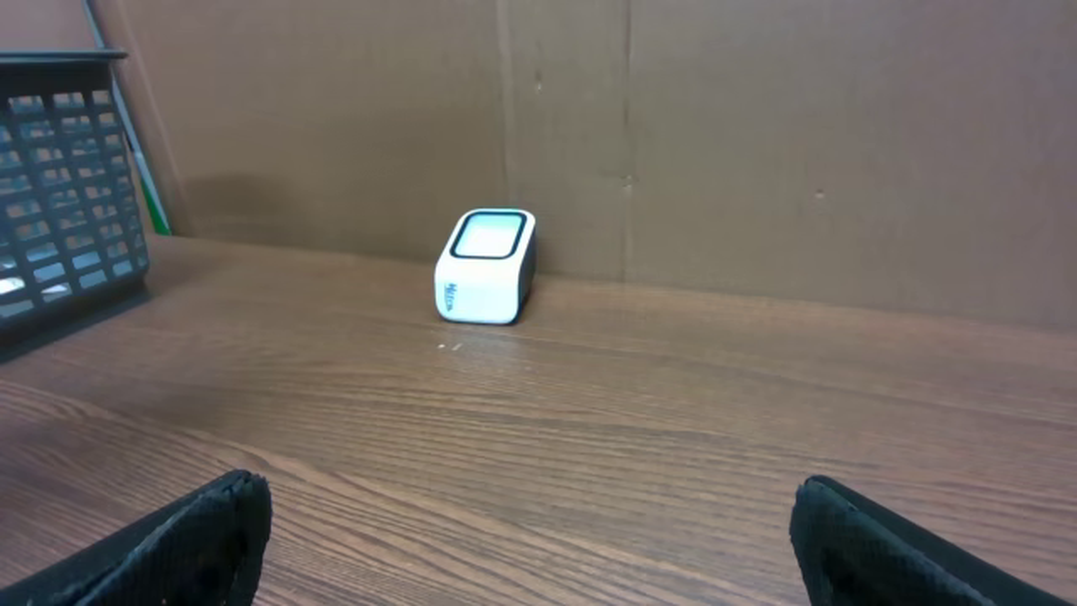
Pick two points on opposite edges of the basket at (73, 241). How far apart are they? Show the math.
Actual size: about 26.3 cm
Opposite edges: (74, 53), (74, 308)
Apparent size = 308 - 53 = 255 px
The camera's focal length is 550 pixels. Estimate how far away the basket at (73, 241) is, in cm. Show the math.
Depth = focal length * actual size / apparent size = 550 * 26.3 / 255 = 56.7 cm
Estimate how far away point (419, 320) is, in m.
0.58
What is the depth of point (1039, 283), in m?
0.49
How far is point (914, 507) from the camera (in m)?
0.32
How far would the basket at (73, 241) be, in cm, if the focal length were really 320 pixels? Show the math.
Depth = focal length * actual size / apparent size = 320 * 26.3 / 255 = 33.0 cm
